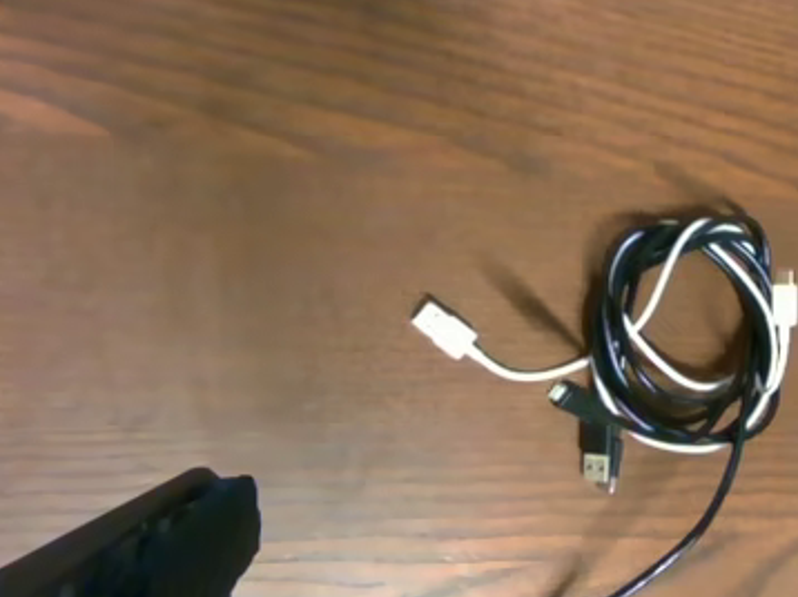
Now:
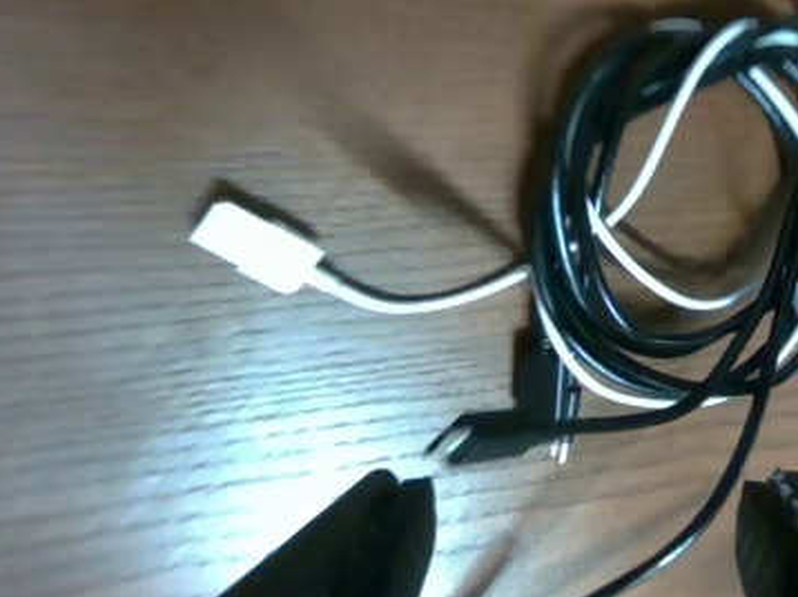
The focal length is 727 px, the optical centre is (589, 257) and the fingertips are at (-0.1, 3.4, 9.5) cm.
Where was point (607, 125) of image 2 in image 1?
[631, 273]
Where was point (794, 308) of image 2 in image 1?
[756, 391]
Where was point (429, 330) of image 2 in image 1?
[530, 393]
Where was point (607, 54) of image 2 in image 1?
[630, 234]
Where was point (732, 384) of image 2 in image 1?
[719, 437]
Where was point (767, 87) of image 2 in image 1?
[723, 256]
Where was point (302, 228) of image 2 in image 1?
[466, 322]
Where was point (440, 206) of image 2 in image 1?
[539, 318]
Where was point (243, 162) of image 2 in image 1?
[438, 284]
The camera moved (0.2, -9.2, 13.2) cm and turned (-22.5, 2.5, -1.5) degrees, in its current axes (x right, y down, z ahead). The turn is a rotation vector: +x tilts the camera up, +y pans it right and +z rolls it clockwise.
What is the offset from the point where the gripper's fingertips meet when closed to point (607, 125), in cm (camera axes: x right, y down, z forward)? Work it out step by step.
Same point in image 1: (631, 273)
Lens distortion: small
Corrected for the turn = (631, 273) rotated by (22.5, -2.5, 1.5) degrees = (604, -25)
Shift in y = -25 − 125 = -150 px
Pixels from centre = -25 − 257 = -282 px
Depth = (focal length × move down − pixels from centre × move ahead) ÷ shift = (727 × (-9.2) − (-282) × 13.2) ÷ (-150) = (-6688.4 − (-3722.4)) ÷ (-150) = -2966 ÷ (-150) = 19.8 cm
Right of the camera = (x − centre x) × depth ÷ focal length = (607 − 589) × 19.8 ÷ 727 = 0.5 cm
Down from the camera = (y − centre y) × depth ÷ focal length = (125 − 257) × 19.8 ÷ 727 = -3.6 cm
Offset = (right, down, depth) − fingertips = (0.5, -3.6, 19.8) − (-0.1, 3.4, 9.5) = (0.6, -7.0, 10.3) cm
Would the fingertips close on that exact spot? no
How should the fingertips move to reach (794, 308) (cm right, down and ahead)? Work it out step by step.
Same point in image 1: (756, 391)
Lens distortion: small
Corrected for the turn = (756, 391) rotated by (22.5, -2.5, 1.5) degrees = (723, 106)
Shift in y = 106 − 308 = -202 px
Pixels from centre = 106 − 257 = -151 px
Depth = (focal length × move down − pixels from centre × move ahead) ÷ shift = (727 × (-9.2) − (-151) × 13.2) ÷ (-202) = (-6688.4 − (-1993.2)) ÷ (-202) = -4695.2 ÷ (-202) = 23.2 cm
Right of the camera = (x − centre x) × depth ÷ focal length = (794 − 589) × 23.2 ÷ 727 = 6.5 cm
Down from the camera = (y − centre y) × depth ÷ focal length = (308 − 257) × 23.2 ÷ 727 = 1.6 cm
Offset = (right, down, depth) − fingertips = (6.5, 1.6, 23.2) − (-0.1, 3.4, 9.5) = (6.6, -1.8, 13.7) cm
Would the fingertips close on that exact spot? no
